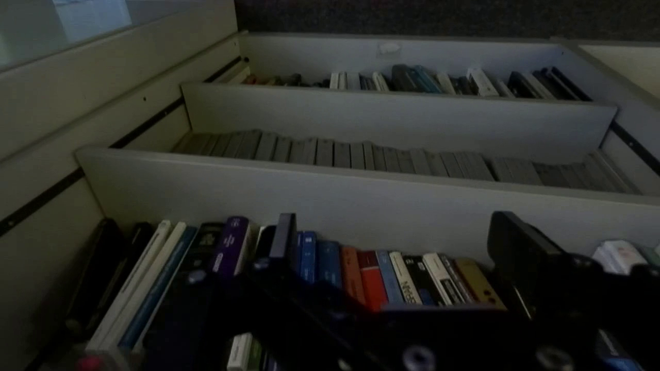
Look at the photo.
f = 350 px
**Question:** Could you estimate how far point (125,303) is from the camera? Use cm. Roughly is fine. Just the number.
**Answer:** 51

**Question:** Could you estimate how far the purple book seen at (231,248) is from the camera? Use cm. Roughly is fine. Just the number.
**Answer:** 58

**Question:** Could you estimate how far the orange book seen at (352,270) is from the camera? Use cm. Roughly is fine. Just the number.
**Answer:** 61

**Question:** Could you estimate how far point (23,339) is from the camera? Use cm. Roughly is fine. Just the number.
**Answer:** 53

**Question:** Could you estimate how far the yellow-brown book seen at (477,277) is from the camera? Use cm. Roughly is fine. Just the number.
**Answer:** 59

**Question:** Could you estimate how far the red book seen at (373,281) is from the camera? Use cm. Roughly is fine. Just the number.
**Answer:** 59

